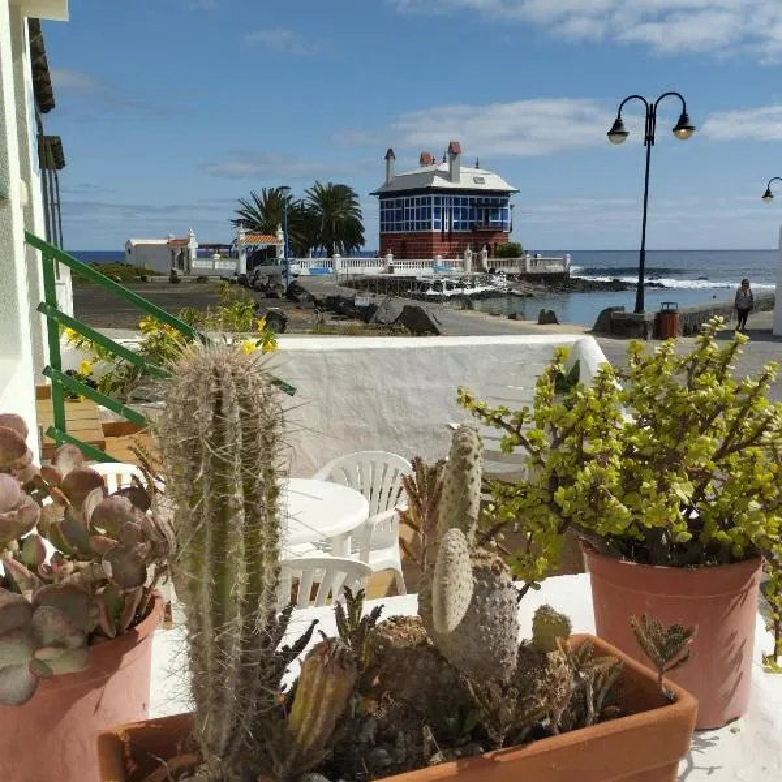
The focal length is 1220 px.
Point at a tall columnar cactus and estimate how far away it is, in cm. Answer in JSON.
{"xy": [226, 541], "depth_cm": 128.6}
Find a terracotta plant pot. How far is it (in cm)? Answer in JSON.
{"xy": [687, 608], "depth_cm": 153.6}
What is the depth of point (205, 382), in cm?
128.0
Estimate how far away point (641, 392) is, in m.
1.556
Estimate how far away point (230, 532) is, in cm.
128.4
